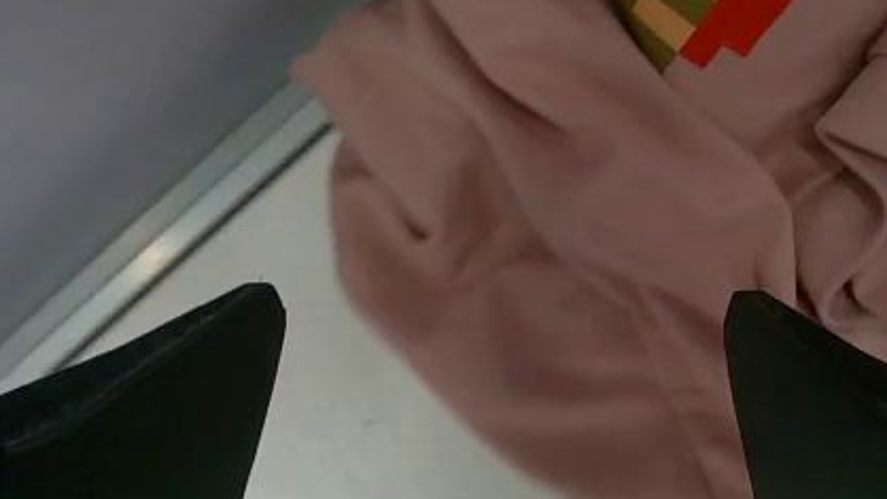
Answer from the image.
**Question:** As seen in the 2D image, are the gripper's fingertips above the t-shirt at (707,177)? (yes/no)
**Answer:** No.

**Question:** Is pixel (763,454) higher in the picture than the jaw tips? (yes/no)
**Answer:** No.

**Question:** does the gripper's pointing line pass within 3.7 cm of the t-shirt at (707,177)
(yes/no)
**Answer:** no

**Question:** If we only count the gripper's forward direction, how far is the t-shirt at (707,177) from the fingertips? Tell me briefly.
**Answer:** Approx. 4.7 cm.

